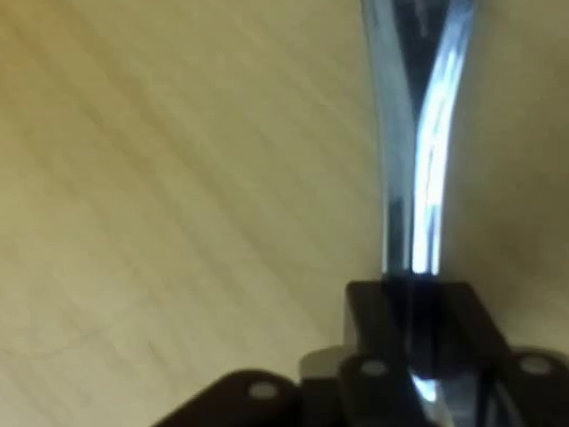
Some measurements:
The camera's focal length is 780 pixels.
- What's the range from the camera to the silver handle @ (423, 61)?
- Approximately 15.8 cm
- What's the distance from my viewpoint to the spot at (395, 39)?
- Approximately 15.8 cm
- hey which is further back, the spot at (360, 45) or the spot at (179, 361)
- The spot at (179, 361)
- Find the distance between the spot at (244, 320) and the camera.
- Approximately 19.0 cm
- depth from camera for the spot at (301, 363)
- Approximately 16.9 cm
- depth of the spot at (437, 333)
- Approximately 16.7 cm
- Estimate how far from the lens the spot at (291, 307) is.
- Approximately 18.5 cm
